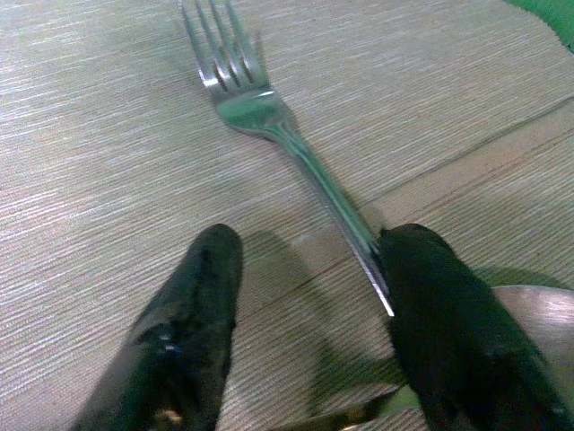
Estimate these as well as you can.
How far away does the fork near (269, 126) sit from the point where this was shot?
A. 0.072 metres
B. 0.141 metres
B
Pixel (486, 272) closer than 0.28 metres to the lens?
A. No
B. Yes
B
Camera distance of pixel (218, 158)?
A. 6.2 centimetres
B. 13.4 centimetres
B
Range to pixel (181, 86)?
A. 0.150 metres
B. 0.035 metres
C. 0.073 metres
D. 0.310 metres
A
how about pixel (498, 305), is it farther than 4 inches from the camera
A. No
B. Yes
A
